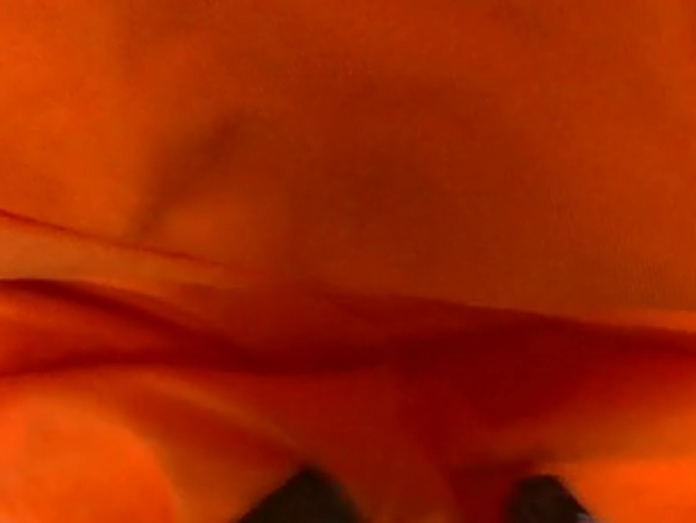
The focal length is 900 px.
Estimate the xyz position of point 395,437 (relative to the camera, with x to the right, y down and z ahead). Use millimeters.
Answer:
(7, 27, 136)

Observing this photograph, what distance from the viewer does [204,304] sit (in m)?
0.136

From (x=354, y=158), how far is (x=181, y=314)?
0.036 metres

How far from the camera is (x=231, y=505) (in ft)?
0.450

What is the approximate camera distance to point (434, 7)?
4.71 inches

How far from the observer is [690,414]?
0.137m

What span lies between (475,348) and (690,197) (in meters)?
0.041

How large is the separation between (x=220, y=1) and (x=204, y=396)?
54 millimetres

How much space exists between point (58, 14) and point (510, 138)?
0.059 meters

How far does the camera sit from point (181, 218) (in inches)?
4.93

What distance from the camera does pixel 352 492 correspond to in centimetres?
13.6

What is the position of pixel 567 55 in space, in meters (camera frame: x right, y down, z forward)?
(0.030, -0.027, 0.122)

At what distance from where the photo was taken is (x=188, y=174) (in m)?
0.124

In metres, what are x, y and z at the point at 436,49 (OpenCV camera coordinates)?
(0.012, -0.028, 0.121)

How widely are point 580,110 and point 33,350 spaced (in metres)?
0.086

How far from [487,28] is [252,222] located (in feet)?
0.133

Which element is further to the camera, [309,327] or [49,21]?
[309,327]

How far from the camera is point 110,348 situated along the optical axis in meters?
0.137

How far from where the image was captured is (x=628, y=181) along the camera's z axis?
0.125m

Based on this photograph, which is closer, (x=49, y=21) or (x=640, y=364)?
(x=49, y=21)
